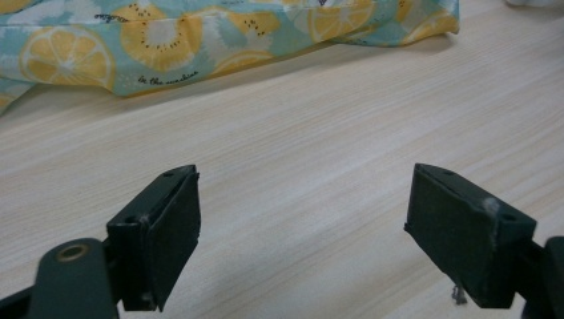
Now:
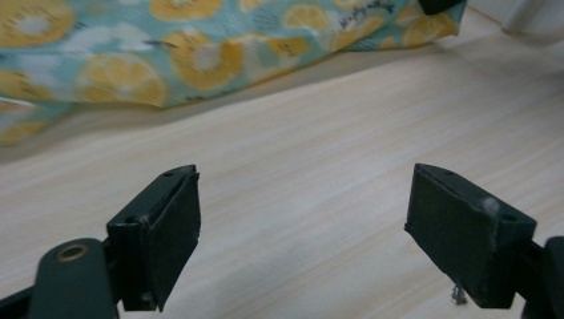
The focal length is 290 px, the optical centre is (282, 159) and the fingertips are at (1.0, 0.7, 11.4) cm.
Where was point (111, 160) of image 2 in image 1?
[90, 147]
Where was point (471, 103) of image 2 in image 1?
[473, 81]
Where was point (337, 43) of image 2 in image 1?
[315, 23]
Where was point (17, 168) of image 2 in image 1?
out of view
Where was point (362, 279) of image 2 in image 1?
[358, 268]
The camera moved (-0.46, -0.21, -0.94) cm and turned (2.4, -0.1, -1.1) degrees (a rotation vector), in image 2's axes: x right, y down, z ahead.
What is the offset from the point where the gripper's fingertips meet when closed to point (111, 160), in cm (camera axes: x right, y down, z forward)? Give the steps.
In image 1: (90, 147)
Lens distortion: small
Without the rotation = (90, 147) rotated by (-2.4, 0.1, 1.1) degrees = (91, 155)
Parallax in x = 91 − 111 = -20 px
Pixels from centre = 91 − 282 = -191 px
Depth = (focal length × move right − pixels from centre × move ahead) ÷ parallax = (290 × (-0.46) − (-191) × (-0.94)) ÷ (-20) = (-133.4 − 179.54) ÷ (-20) = -312.94 ÷ (-20) = 15.6 cm
Right of the camera = (x − centre x) × depth ÷ focal length = (111 − 282) × 15.6 ÷ 290 = -9.2 cm
Down from the camera = (y − centre y) × depth ÷ focal length = (160 − 159) × 15.6 ÷ 290 = 0.1 cm
From the fingertips = (right, down, depth) − fingertips = (-9.2, 0.1, 15.6) − (1.0, 0.7, 11.4) = (-10.2, -0.6, 4.2) cm
If I closed now, would that point be between the fingertips? no
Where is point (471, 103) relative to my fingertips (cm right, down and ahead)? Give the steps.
In image 1: (473, 81)
Lens distortion: small
Without the rotation = (473, 81) rotated by (-2.4, 0.1, 1.1) degrees = (473, 97)
Parallax in y = 97 − 103 = -6 px, too small to triangulate
Depth by eye ≈ 22.4 cm
Right of the camera ≈ 14.8 cm
Down from the camera ≈ -4.4 cm
From the fingertips = (right, down, depth) − fingertips = (14.8, -4.4, 22.4) − (1.0, 0.7, 11.4) = (13.8, -5.1, 11.0) cm
If I closed now, would that point be between the fingertips? no
